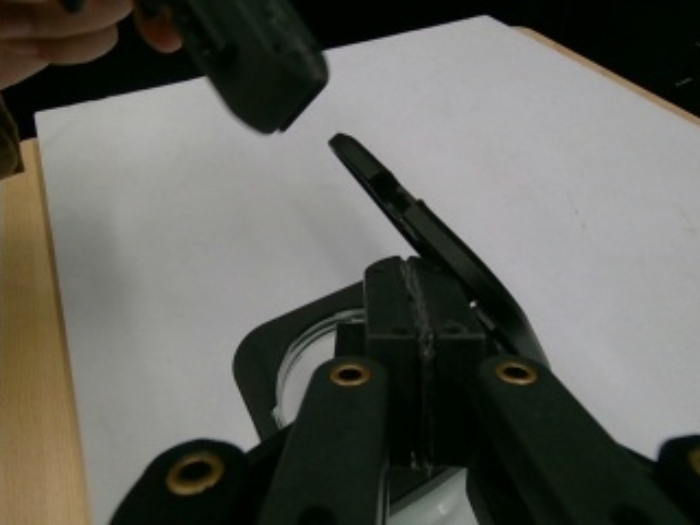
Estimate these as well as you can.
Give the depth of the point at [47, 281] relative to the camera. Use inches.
roughly 11.6 in

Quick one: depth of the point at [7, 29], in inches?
roughly 6.5 in

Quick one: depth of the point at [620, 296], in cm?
roughly 27.6 cm

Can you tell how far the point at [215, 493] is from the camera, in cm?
roughly 5.1 cm

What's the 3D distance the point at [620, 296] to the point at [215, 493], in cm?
roughly 28.4 cm

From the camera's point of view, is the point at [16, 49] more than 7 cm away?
yes

